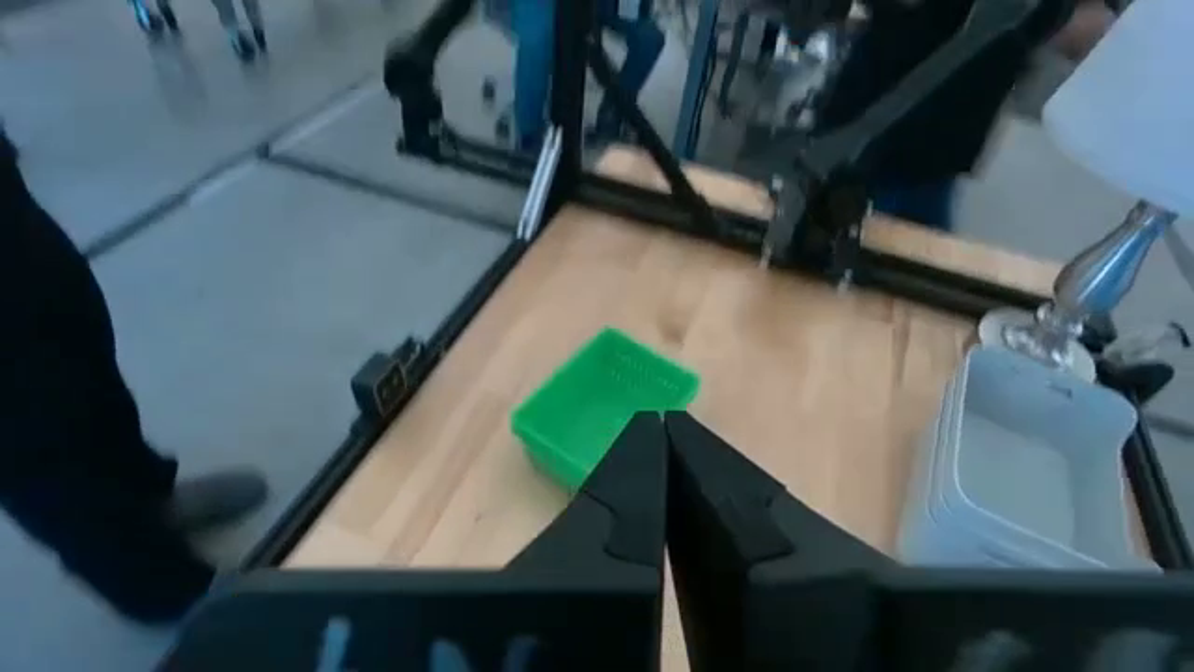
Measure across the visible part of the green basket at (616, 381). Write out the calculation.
Real span ≈ 16.3 cm
Opposite edges: (536, 464), (658, 355)
Span in the image = √((658 - 536)² + (464 - 355)²) = 164 px
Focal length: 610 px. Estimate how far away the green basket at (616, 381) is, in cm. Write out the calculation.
Depth = focal length × real span / span in the image = 610 × 16.3 / 164 = 60.6 cm
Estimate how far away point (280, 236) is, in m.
2.005
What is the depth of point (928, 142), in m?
0.736
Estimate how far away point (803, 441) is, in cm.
62.8
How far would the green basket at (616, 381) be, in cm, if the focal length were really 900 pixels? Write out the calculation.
Depth = focal length × real span / span in the image = 900 × 16.3 / 164 = 89.5 cm
